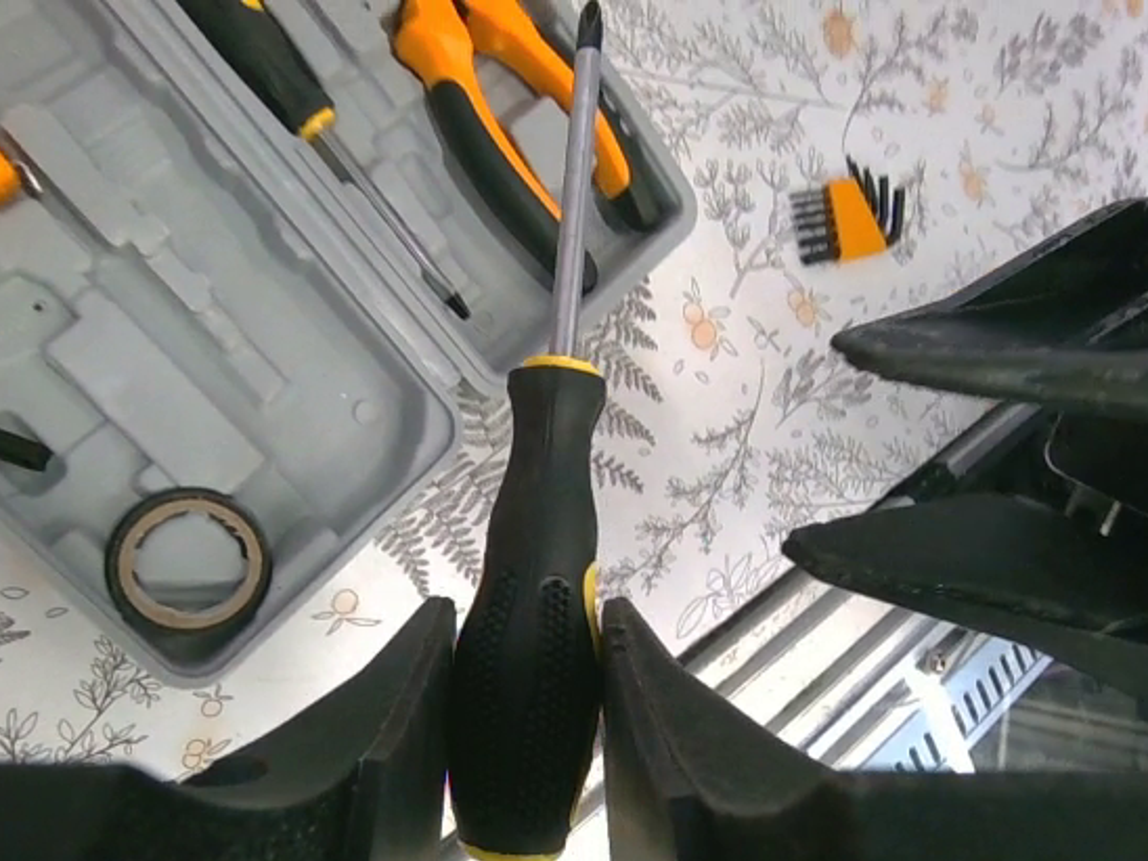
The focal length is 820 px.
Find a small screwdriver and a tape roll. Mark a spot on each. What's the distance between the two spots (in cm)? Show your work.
Small screwdriver: pixel (300, 93), depth ≈ 24.4 cm
Tape roll: pixel (147, 616), depth ≈ 22.8 cm
Offset in the image plane ≈ 16.1 cm
Depth offset = 24.4 − 22.8 = 1.6 cm
Distance = √(offset in the image plane² + depth offset²) = √(16.1² + 1.6²) = 16.2 cm
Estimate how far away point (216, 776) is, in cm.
7.1
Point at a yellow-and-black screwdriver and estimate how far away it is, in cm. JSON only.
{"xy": [524, 686], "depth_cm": 12.4}
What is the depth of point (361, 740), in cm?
8.4
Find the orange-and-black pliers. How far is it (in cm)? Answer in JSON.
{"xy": [440, 40], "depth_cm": 26.0}
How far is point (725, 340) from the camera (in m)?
0.341
